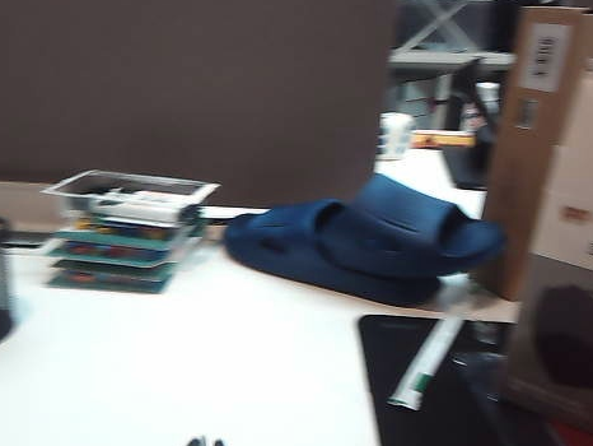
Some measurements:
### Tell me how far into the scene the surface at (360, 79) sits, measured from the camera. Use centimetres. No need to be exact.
75

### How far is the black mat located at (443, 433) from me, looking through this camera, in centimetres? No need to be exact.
43

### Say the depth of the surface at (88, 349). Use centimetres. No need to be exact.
51

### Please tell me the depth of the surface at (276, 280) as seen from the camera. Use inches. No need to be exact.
26

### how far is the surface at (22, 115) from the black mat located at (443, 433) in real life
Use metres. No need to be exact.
0.66

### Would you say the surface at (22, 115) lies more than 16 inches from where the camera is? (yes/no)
yes

